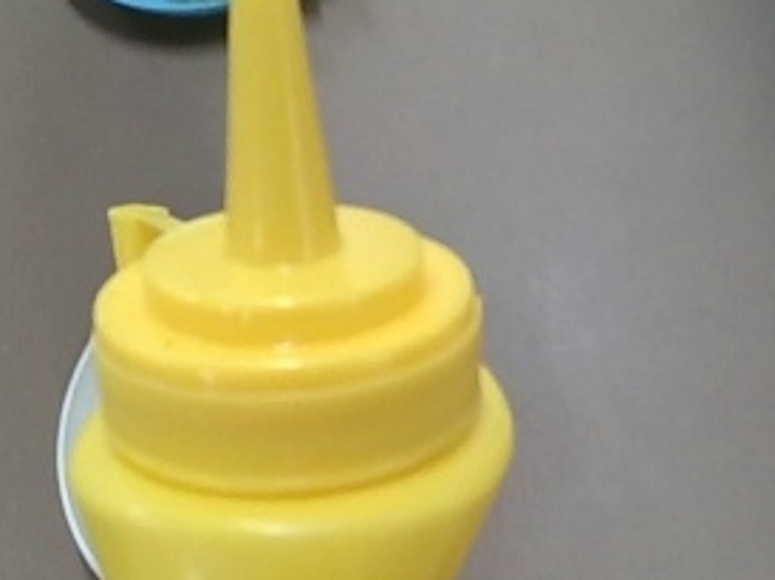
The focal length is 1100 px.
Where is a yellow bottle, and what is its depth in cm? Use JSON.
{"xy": [292, 456], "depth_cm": 10.0}
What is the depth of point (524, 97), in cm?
58.1
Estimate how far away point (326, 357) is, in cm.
9.9
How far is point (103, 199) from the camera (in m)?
0.586
